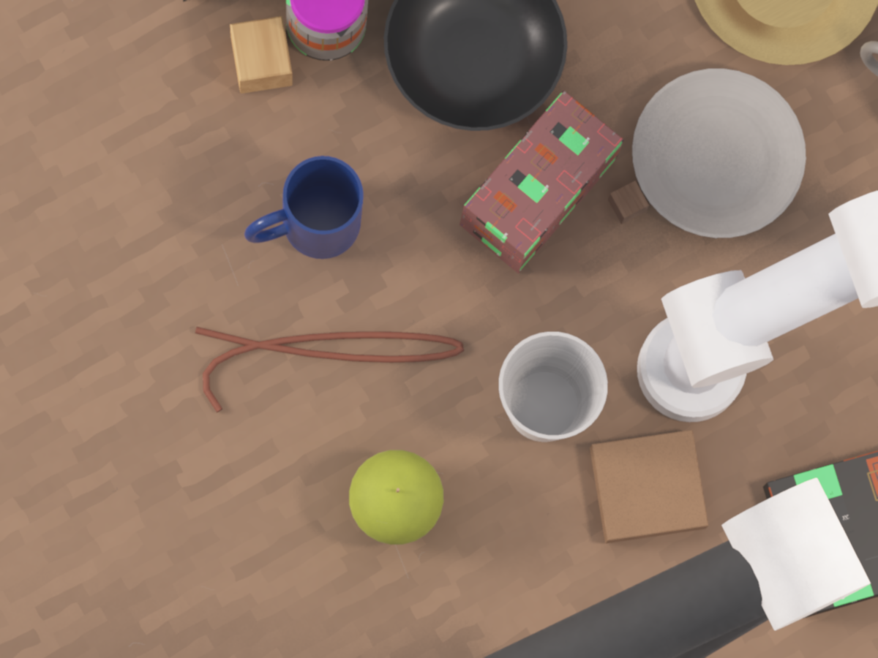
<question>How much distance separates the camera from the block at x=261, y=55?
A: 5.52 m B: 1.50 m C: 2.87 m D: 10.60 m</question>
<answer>C</answer>
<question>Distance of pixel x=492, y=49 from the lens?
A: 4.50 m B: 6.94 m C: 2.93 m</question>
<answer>C</answer>
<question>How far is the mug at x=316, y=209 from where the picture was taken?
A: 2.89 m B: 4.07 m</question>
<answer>A</answer>
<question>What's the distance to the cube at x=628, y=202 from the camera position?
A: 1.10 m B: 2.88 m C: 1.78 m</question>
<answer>B</answer>
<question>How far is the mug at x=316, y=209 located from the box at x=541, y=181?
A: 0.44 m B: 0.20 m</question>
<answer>B</answer>
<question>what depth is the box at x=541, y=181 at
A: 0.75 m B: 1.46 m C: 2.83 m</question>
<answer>C</answer>
